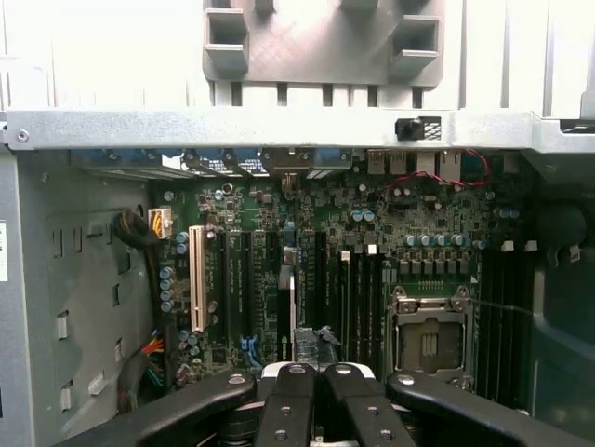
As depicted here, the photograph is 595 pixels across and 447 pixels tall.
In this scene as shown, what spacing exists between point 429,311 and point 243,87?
0.251 m

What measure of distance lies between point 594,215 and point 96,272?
0.334m

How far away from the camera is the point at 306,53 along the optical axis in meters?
0.313

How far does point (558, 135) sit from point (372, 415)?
0.165 meters

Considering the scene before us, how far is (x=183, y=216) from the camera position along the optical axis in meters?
0.304

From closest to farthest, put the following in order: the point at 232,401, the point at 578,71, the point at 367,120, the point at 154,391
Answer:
1. the point at 232,401
2. the point at 367,120
3. the point at 154,391
4. the point at 578,71

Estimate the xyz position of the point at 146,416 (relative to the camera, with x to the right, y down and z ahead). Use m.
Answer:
(-0.034, 0.043, 0.082)

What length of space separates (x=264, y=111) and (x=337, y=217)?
167 mm

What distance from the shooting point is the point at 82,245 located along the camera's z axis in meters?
0.207

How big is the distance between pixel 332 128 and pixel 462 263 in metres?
0.210

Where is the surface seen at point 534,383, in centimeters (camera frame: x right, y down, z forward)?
(20.7, 13.6, 31.6)

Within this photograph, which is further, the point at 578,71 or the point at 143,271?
the point at 578,71

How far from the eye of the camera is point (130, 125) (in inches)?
5.96

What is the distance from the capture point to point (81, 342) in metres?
0.205

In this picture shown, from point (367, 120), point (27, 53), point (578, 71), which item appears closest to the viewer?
point (367, 120)

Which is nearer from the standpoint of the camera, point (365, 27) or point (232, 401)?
point (232, 401)

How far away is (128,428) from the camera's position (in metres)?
0.078

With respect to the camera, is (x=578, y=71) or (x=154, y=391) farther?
(x=578, y=71)

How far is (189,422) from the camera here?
8.5 cm

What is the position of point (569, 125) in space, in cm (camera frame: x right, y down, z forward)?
(13.1, -4.9, 17.3)

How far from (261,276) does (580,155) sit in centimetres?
22.7

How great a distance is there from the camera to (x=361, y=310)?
0.311 m

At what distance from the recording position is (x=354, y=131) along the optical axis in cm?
15.4
